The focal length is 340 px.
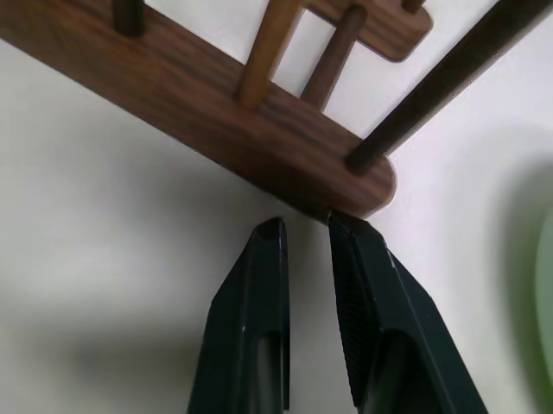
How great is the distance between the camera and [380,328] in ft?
0.191

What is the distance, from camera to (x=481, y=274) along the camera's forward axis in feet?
0.420

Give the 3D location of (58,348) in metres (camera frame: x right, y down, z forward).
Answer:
(-0.049, 0.033, 0.078)

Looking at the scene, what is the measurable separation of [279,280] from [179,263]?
0.040 metres

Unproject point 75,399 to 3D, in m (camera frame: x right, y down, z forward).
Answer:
(-0.043, 0.043, 0.075)

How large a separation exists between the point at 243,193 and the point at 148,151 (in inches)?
1.24

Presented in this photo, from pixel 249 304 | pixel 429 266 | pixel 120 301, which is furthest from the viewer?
pixel 429 266

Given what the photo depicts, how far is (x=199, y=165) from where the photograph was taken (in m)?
0.107

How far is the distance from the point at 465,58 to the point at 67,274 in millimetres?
101

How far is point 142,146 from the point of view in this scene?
10.3 centimetres

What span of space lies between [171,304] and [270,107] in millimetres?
63

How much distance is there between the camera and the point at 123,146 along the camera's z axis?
10.1 centimetres

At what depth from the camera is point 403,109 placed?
0.257 ft

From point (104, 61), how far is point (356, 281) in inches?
3.61

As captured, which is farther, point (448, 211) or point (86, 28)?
point (448, 211)

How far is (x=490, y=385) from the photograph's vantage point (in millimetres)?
110

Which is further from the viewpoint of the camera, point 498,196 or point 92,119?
point 498,196

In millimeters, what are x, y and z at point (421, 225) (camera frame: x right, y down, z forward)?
(55, 7, 126)

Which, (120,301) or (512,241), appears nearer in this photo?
(120,301)

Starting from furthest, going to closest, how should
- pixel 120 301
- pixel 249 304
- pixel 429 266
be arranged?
pixel 429 266 → pixel 120 301 → pixel 249 304

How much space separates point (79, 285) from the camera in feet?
0.277

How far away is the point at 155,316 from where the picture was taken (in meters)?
0.088
